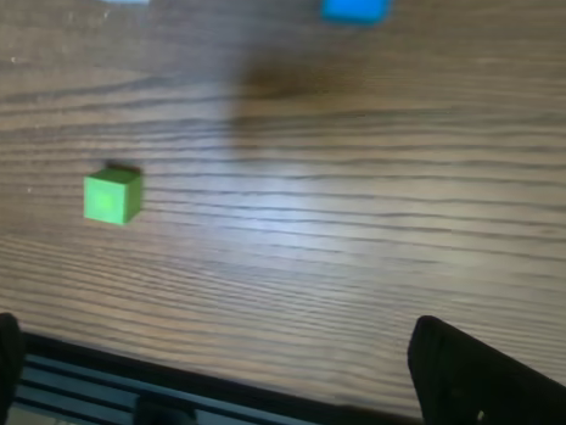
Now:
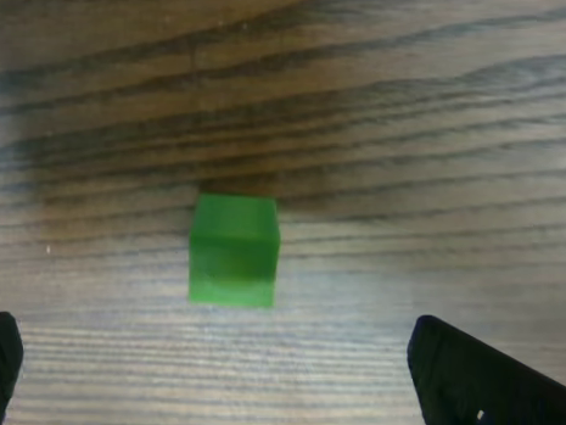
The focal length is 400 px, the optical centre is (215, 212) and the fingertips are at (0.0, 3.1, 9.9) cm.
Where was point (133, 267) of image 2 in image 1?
[71, 206]
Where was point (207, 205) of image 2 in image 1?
[106, 173]
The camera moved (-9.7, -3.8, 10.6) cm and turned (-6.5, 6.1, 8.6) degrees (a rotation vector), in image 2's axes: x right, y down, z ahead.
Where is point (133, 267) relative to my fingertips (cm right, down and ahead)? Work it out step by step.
Same point in image 1: (71, 206)
Lens distortion: small
Corrected for the turn = (71, 206) rotated by (6.5, -6.1, -8.6) degrees = (17, 185)
Shift in x = 17 - 133 = -116 px
Pixels from centre = 17 - 215 = -198 px
Depth = (focal length * move right - pixels from centre * move ahead) / shift = (400 * (-9.7) - (-198) * 10.6) / (-116) = (-3880 - (-2098.8)) / (-116) = -1781.2 / (-116) = 15.4 cm
Right of the camera = (x - centre x) * depth / focal length = (133 - 215) * 15.4 / 400 = -3.2 cm
Down from the camera = (y - centre y) * depth / focal length = (267 - 212) * 15.4 / 400 = 2.1 cm
From the fingertips = (right, down, depth) - fingertips = (-3.2, 2.1, 15.4) - (0.0, 3.1, 9.9) = (-3.2, -1.0, 5.5) cm
Would closing now pinch that exact spot? no
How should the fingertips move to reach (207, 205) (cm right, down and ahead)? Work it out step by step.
Same point in image 1: (106, 173)
Lens distortion: small
Corrected for the turn = (106, 173) rotated by (6.5, -6.1, -8.6) degrees = (48, 145)
Shift in x = 48 - 207 = -159 px
Pixels from centre = 48 - 215 = -167 px
Depth = (focal length * move right - pixels from centre * move ahead) / shift = (400 * (-9.7) - (-167) * 10.6) / (-159) = (-3880 - (-1770.2)) / (-159) = -2109.8 / (-159) = 13.3 cm
Right of the camera = (x - centre x) * depth / focal length = (207 - 215) * 13.3 / 400 = -0.3 cm
Down from the camera = (y - centre y) * depth / focal length = (205 - 212) * 13.3 / 400 = -0.2 cm
From the fingertips = (right, down, depth) - fingertips = (-0.3, -0.2, 13.3) - (0.0, 3.1, 9.9) = (-0.3, -3.3, 3.4) cm
Would closing now pinch that exact spot? no
